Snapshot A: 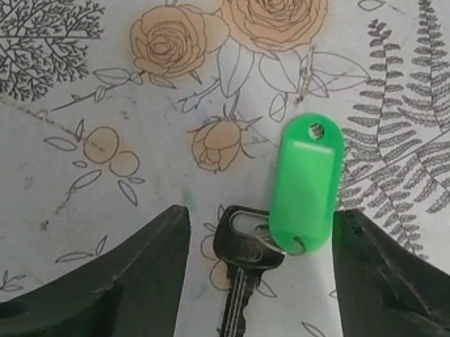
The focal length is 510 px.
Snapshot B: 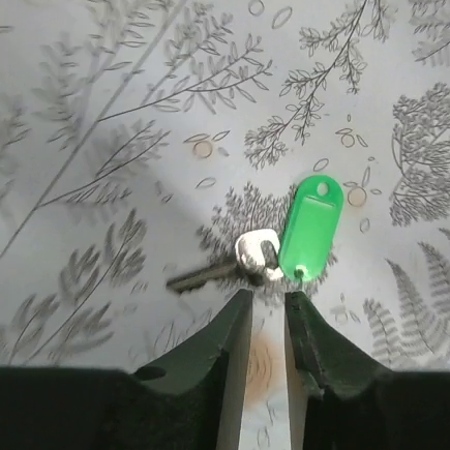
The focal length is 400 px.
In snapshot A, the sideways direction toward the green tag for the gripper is right.
